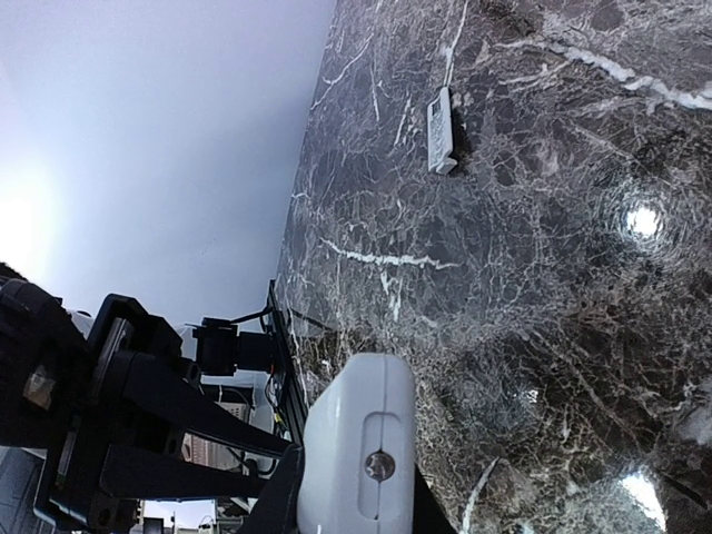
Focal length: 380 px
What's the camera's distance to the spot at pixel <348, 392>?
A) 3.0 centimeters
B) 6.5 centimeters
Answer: B
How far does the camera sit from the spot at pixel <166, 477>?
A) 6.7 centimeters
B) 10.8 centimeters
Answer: B
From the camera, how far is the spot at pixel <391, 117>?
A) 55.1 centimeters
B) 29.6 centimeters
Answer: B
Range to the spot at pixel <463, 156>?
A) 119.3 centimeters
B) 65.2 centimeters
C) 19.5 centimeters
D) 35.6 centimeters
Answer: C
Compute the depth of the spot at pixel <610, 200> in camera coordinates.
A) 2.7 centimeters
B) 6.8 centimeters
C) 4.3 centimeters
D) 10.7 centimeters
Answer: D
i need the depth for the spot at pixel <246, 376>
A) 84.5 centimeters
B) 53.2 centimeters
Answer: A
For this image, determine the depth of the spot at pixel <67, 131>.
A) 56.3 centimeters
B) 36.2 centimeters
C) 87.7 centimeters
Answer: A
